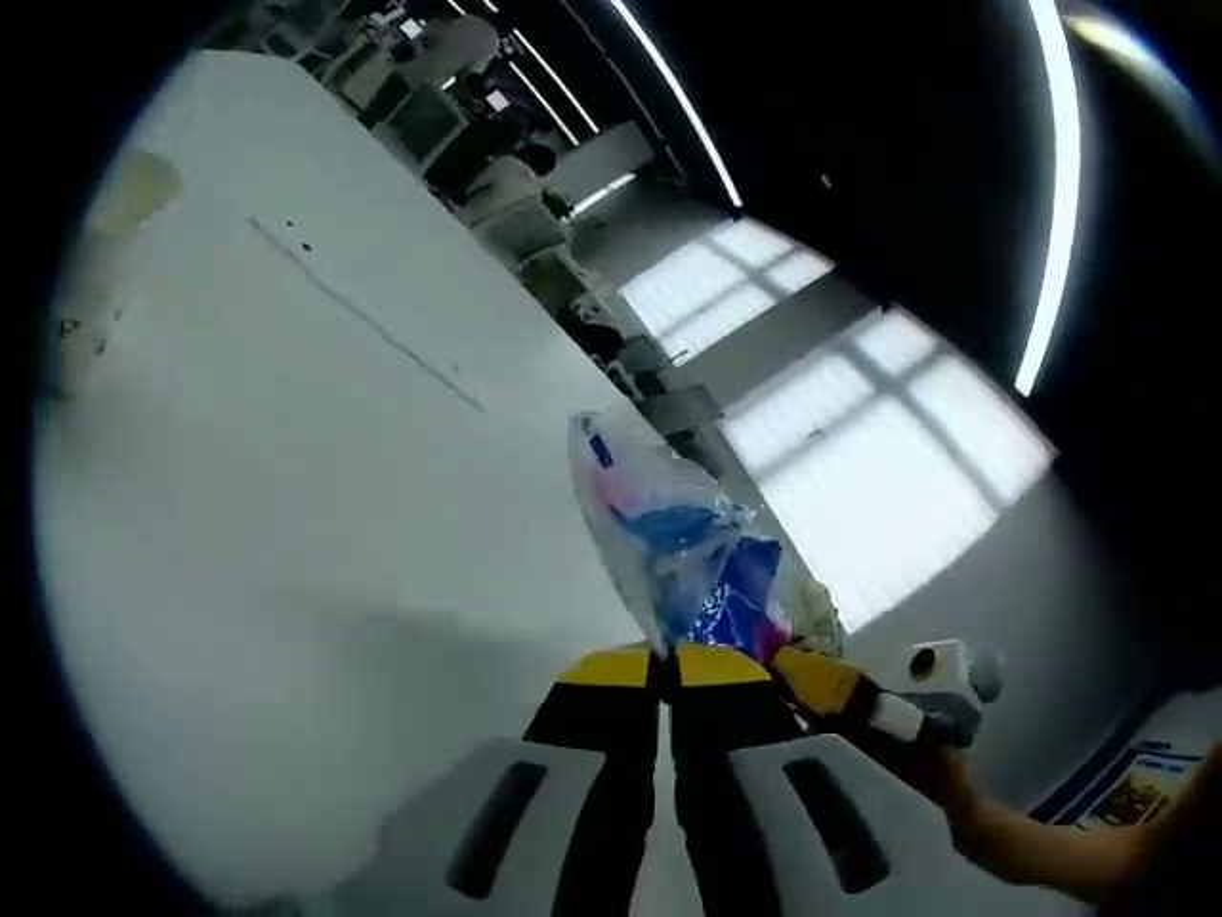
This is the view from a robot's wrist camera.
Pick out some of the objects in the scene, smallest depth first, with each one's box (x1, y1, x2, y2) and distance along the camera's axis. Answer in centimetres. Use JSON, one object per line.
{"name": "yellow object", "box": [676, 644, 771, 688], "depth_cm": 9.0}
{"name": "yellow object", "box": [558, 642, 651, 688], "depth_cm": 9.5}
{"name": "yellow object", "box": [771, 648, 863, 714], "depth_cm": 16.7}

